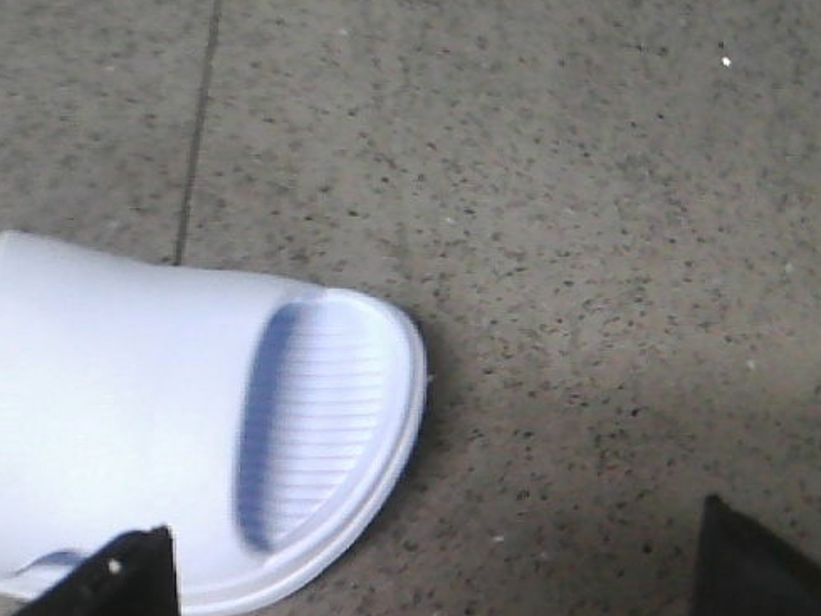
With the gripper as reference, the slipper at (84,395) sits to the left.
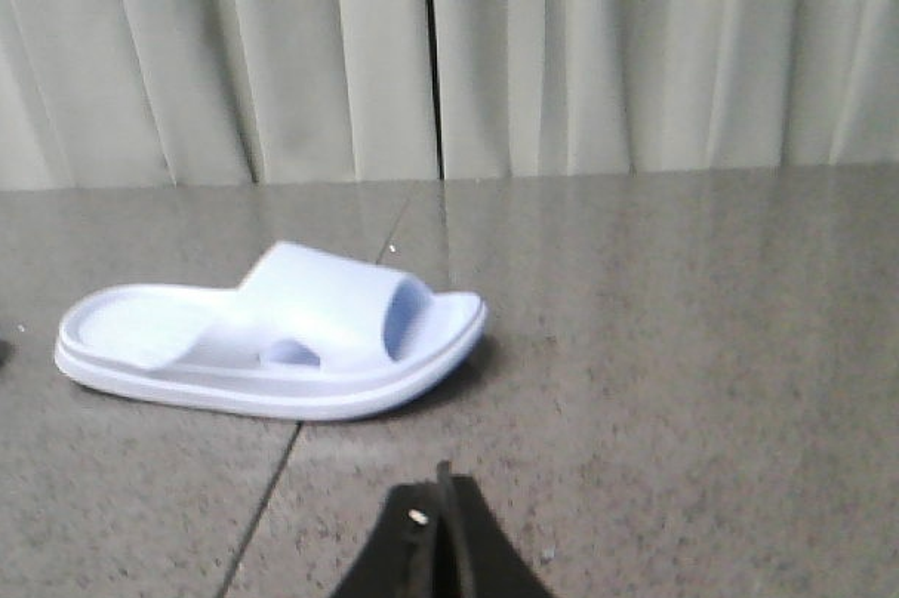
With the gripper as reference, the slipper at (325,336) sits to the left.
